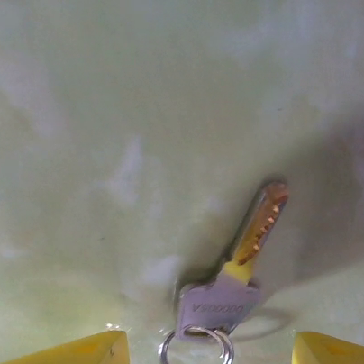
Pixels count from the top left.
For alignment with the key near (238, 271), how should the TCP move across and up or down in its own frame?
right by 7 mm; up by 15 mm

What's the depth to the key near (238, 271)?
around 91 mm

